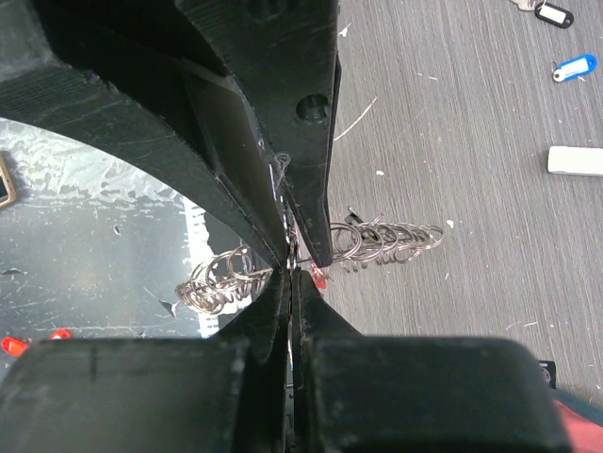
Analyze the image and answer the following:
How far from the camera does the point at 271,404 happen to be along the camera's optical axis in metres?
0.062

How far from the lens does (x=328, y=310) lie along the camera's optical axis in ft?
0.319

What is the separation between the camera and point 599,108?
44.9cm

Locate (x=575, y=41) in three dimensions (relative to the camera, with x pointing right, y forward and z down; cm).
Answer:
(34.6, 45.5, -23.5)

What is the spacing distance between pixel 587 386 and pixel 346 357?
1.817ft

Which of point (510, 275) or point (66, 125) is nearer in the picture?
point (66, 125)

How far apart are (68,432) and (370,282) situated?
44.4 cm

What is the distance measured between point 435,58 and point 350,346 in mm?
517

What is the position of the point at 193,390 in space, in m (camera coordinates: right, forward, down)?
(-0.009, 0.032, 0.014)

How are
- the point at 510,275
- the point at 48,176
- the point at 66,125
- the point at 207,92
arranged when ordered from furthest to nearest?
the point at 48,176, the point at 510,275, the point at 207,92, the point at 66,125

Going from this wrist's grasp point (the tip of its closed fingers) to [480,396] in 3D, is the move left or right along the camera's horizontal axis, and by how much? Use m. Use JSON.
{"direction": "right", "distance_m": 0.018}

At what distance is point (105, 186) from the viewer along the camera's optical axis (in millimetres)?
483

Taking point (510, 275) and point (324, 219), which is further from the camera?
point (510, 275)

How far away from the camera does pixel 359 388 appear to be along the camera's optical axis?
0.032 m

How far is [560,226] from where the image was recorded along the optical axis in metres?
0.445

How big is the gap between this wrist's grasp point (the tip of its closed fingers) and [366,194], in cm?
33.2

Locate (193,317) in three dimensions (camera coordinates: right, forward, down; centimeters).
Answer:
(-13.0, 46.7, 10.9)

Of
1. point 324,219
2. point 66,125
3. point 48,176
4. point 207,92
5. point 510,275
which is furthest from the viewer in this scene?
point 48,176

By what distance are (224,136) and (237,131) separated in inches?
0.61

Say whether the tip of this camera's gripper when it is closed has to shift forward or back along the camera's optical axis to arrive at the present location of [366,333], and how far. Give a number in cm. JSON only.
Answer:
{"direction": "forward", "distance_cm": 30.5}

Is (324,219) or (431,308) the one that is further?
(431,308)

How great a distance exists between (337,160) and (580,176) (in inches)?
11.66

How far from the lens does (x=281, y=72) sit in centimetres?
6.9

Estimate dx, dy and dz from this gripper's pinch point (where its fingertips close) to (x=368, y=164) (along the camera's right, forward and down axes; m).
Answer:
(0.093, 0.315, -0.101)

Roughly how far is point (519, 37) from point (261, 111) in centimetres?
52.4

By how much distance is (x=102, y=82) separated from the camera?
60 millimetres

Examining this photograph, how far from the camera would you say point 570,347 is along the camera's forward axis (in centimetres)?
43.8
